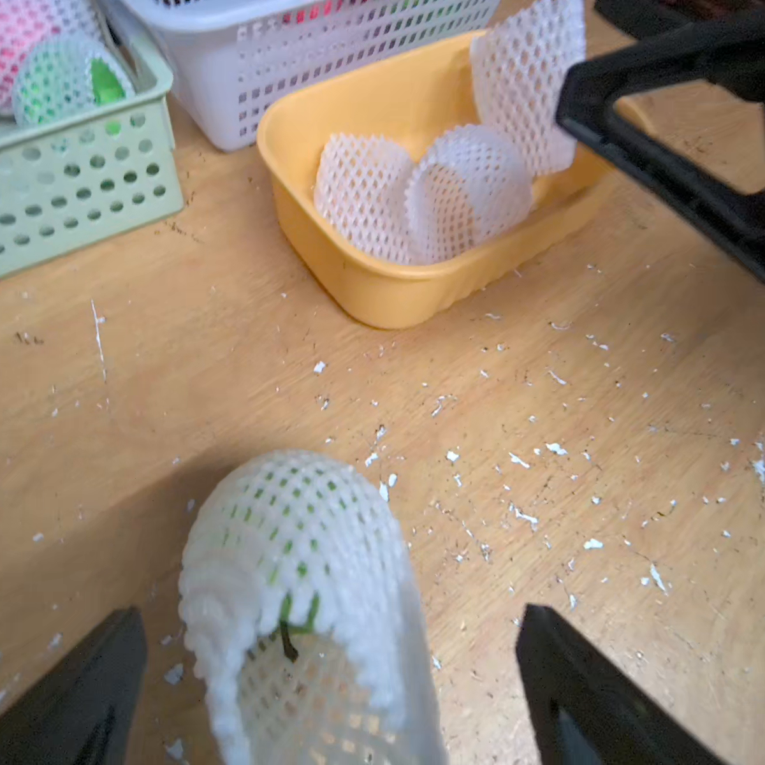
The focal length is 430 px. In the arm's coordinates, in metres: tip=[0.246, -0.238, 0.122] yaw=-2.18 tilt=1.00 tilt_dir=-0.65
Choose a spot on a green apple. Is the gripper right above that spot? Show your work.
Green apple: pixel (300, 611)
Where the gripper would land: (317, 634)
Error right in the picture ~ -0.005 m
Error up in the picture ~ 0.005 m
Picture right, in the arm's axes = (cos(yaw), sin(yaw)) = (cos(-2.18), sin(-2.18)) = (-0.572, -0.820)
Picture up, in the arm's axes = (-sin(yaw), cos(yaw)) = (0.820, -0.572)
Move = error right * picture right + error up * picture up = -0.005 * (-0.572, -0.820) + 0.005 * (0.820, -0.572) = (0.007, 0.001) m
Goal = tip + move = (0.246, -0.238) + (0.007, 0.001) = (0.253, -0.237) m
Length of the move = sqrt(0.007**2 + 0.001**2) = 0.007 m
Lined up (within 0.02 m)? 0.007 < 0.02, so yes
